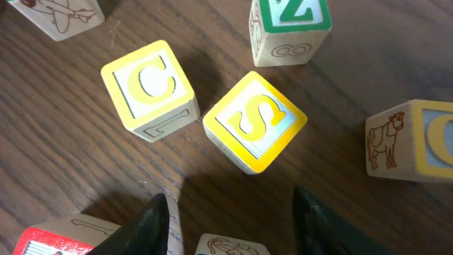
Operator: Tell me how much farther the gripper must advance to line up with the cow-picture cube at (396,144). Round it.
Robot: About 1 centimeter.
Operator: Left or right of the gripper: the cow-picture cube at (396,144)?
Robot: Right.
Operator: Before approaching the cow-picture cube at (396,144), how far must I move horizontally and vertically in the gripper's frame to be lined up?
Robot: It's 72 mm right and 25 mm up.
